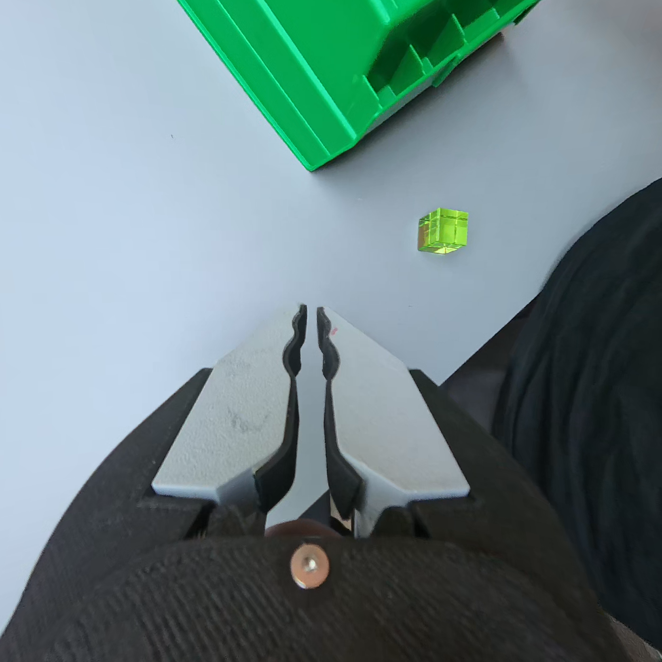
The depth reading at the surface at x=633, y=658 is 55.9 inches.
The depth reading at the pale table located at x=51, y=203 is 7.0 inches.
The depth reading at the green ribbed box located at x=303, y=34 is 6.4 inches.
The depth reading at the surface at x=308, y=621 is 1.7 inches.
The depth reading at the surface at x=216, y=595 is 1.8 inches.
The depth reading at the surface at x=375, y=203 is 9.6 inches.
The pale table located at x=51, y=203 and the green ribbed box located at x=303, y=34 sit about 6.4 inches from each other.
